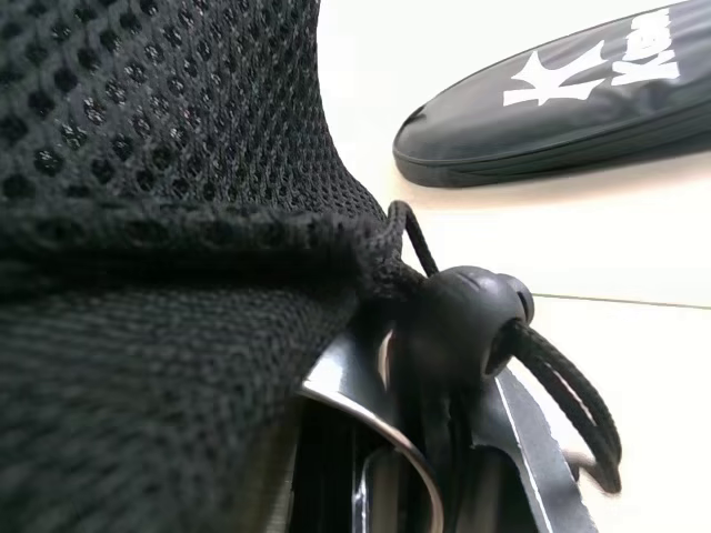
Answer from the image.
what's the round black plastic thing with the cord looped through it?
it's a cord lock, the kind used to cinch a drawstring.
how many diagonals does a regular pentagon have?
a regular pentagon has five diagonals.
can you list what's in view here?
there's a black mesh bag with a drawstring and cord lock, a long black case-like item with a white logo, some shiny metal and dark gripper-like parts, and a pale surface.
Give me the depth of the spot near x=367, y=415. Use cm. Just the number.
5.9
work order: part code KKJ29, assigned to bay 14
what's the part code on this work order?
the part code is KKJ29.
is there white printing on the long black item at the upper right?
yes, it has a white logo and lettering printed on it.
